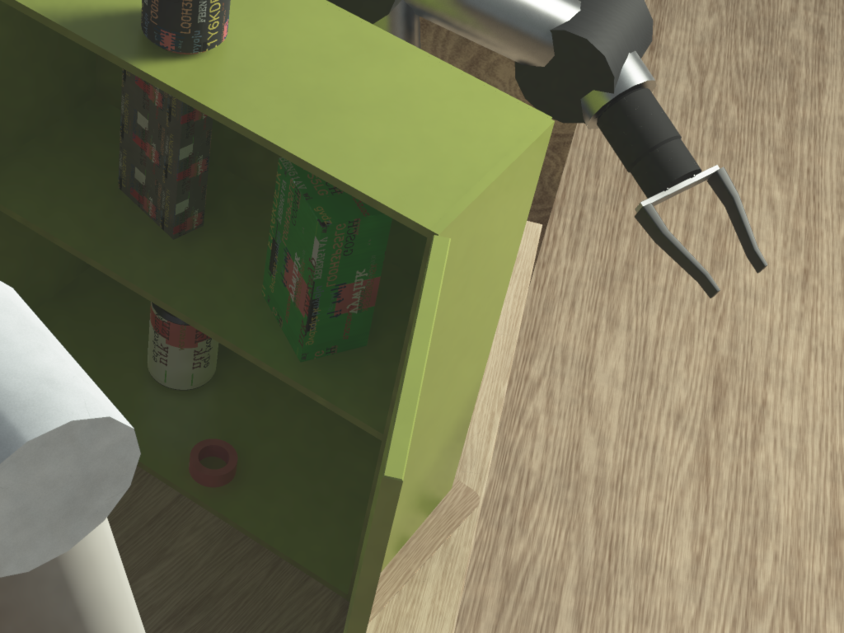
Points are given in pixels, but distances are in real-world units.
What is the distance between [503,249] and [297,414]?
1.359 ft

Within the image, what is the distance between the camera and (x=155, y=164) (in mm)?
1504

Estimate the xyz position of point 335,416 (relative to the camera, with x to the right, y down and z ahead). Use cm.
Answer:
(-9.4, 10.8, 174.5)

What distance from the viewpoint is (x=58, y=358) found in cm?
79.2

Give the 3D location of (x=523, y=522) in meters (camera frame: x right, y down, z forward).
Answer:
(0.173, 0.351, 2.750)

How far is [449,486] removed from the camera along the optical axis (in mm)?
1700

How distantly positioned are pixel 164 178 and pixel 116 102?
0.19 meters

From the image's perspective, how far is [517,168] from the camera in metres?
1.33

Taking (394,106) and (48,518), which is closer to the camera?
(48,518)

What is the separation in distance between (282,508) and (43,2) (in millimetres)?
571

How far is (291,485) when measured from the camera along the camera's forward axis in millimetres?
1671

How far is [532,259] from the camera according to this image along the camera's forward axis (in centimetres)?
198.4

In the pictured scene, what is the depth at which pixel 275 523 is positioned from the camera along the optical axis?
1633 mm

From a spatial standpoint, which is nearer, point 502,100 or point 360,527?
point 502,100

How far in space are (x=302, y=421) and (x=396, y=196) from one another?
20.73 inches

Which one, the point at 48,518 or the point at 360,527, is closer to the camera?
the point at 48,518

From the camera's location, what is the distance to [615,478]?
2.85 meters

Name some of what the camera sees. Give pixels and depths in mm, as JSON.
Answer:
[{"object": "box", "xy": [322, 264], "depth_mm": 1372}]
